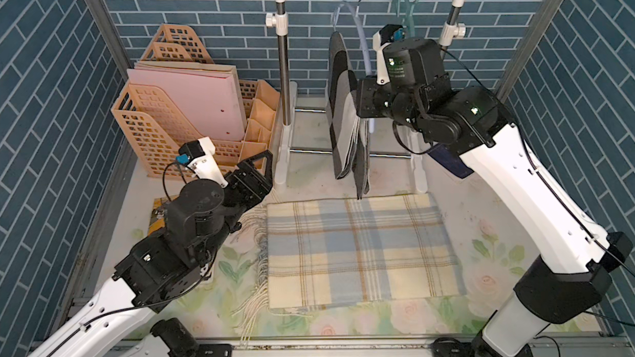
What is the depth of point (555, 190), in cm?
44.0
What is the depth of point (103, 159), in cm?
106.1
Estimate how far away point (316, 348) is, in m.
0.787
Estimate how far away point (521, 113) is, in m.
1.163
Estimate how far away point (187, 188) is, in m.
0.495
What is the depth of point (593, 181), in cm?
87.2
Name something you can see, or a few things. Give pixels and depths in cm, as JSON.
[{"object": "pink file folder", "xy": [211, 105], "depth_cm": 92.3}]
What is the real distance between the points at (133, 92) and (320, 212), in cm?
54.0
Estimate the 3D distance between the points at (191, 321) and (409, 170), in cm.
65.7
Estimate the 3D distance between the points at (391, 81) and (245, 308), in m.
0.603
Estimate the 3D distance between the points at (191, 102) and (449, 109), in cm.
64.4
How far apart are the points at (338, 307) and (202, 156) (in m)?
0.481
